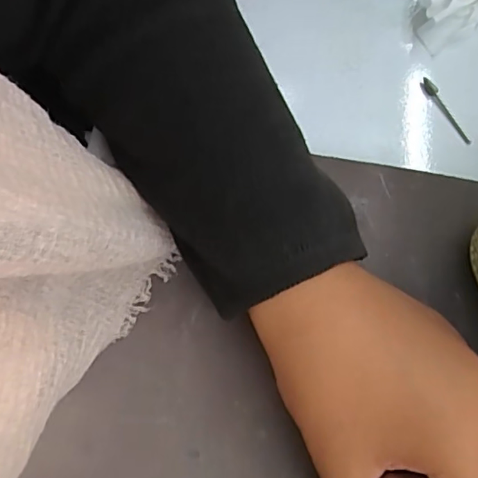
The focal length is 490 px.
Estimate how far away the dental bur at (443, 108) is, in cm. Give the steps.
Opposite edges: (423, 77), (468, 145)
True span ≈ 4.6 cm
Apparent span = sqrt((468 - 423)^2 + (145 - 77)^2) = 82 px
Depth = focal length * true span / apparent span = 490 * 4.6 / 82 = 27.5 cm
